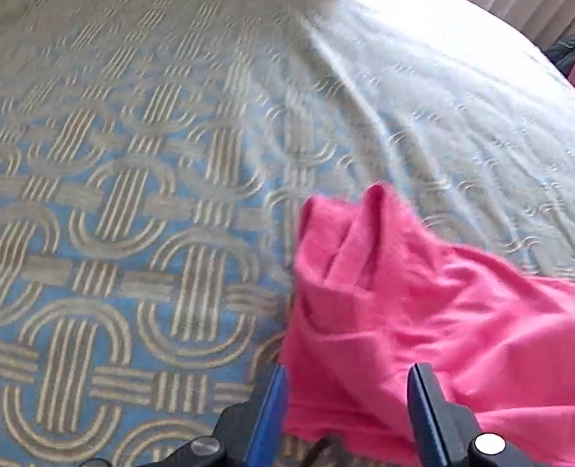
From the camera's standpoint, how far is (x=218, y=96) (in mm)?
322

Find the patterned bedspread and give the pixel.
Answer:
[54, 234]

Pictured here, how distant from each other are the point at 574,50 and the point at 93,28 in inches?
86.75

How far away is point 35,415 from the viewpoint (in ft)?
0.445

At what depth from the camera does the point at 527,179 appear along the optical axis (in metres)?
0.393

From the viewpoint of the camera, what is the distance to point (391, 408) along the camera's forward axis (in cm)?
15.2

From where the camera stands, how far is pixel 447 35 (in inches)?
26.68

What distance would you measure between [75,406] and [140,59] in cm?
31.6

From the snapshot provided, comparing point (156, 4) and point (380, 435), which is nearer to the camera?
point (380, 435)

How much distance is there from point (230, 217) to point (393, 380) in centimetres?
14.2

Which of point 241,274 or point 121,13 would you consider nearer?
point 241,274

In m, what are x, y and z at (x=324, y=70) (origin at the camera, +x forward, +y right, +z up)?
(0.402, 0.035, 0.185)

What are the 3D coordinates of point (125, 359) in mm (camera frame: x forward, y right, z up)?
(168, -82, -58)

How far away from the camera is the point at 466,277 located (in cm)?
23.4

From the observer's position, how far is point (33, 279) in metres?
0.179

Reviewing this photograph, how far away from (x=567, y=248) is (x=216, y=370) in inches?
14.81

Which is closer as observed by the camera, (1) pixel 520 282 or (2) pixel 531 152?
(1) pixel 520 282

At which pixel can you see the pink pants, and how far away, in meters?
(443, 314), 0.211 meters

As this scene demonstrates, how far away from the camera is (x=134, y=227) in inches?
8.60
